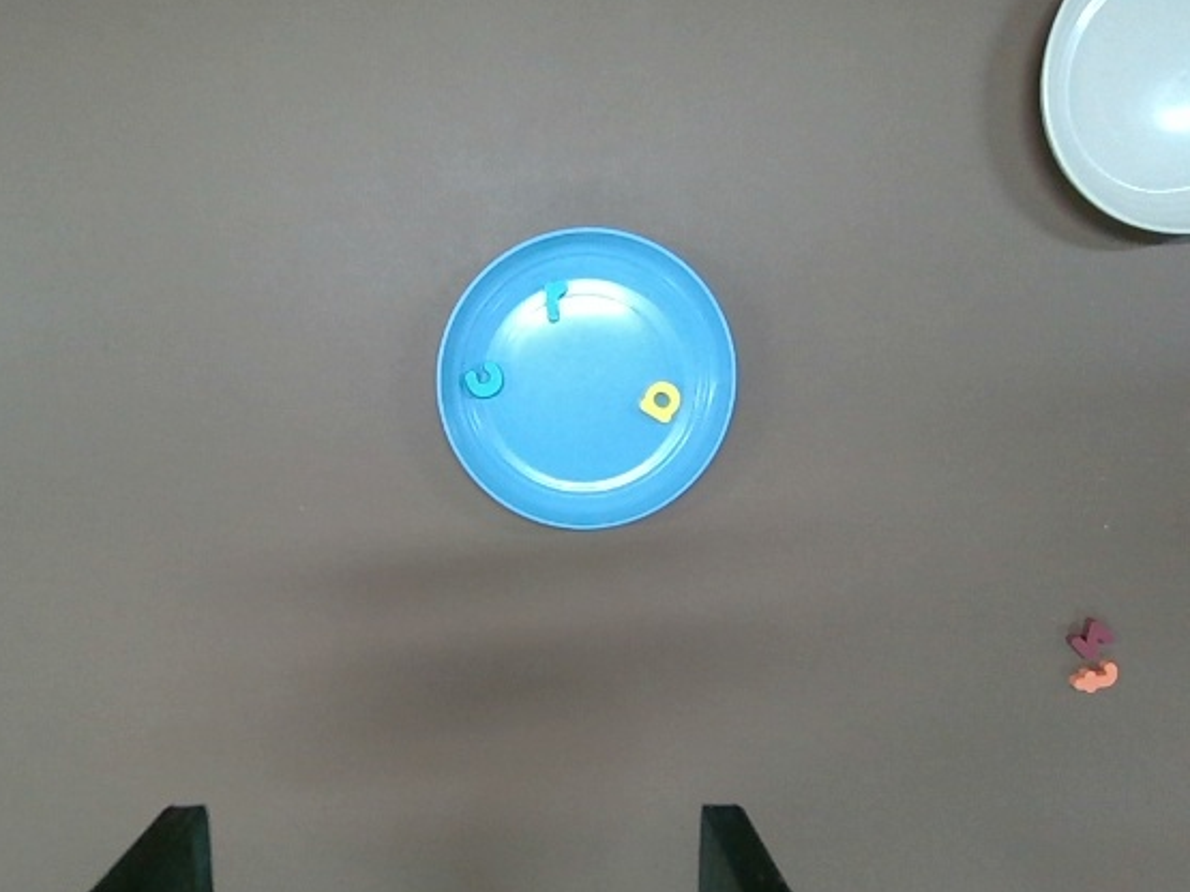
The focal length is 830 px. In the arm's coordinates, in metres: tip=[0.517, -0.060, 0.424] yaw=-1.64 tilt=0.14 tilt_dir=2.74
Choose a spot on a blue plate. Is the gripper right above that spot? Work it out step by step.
Blue plate: pixel (569, 447)
Where the gripper would land: (522, 467)
Offset right in the image ≈ 0.032 m
Offset up in the image ≈ 0.013 m
Image right, in the arm's axes = (cos(yaw), sin(yaw)) = (cos(-1.64), sin(-1.64)) = (-0.069, -0.998)
Image up, in the arm's axes = (-sin(yaw), cos(yaw)) = (0.998, -0.069)
Move = offset right × image right + offset up × image up = 0.032 × (-0.069, -0.998) + 0.013 × (0.998, -0.069) = (0.011, -0.033) m
Target = tip + move = (0.517, -0.060) + (0.011, -0.033) = (0.528, -0.093) m
Length of the move = √(0.011² + (-0.033)²) = 0.035 m
Lined up (within 0.02 m)? 0.035 ≥ 0.02, so no
